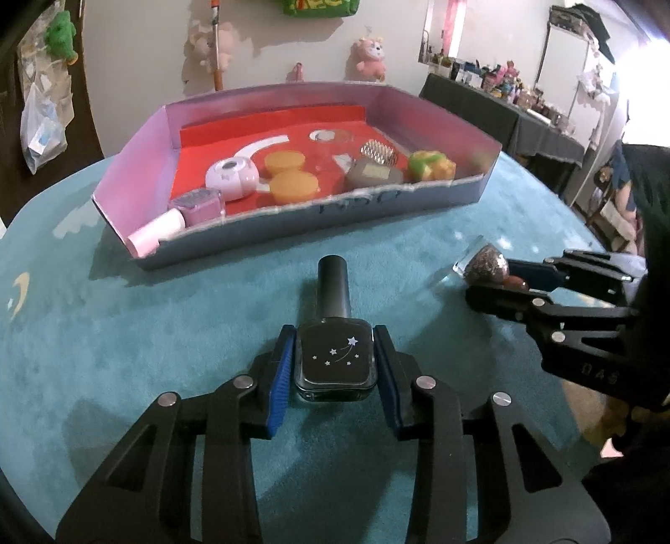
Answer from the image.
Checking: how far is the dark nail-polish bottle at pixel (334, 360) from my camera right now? 0.097 metres
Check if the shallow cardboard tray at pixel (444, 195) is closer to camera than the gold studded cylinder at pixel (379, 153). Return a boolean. true
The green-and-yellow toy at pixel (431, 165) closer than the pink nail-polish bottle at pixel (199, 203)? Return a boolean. false
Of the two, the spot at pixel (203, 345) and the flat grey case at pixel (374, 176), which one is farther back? the flat grey case at pixel (374, 176)
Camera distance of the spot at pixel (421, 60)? 1.064 metres
